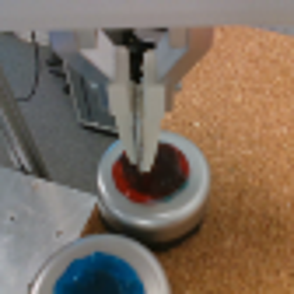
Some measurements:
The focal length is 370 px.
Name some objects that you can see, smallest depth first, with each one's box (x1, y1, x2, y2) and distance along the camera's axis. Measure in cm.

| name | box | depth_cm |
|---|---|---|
| metal pole | [0, 70, 49, 178] | 68.3 |
| metal plate | [0, 168, 94, 294] | 72.1 |

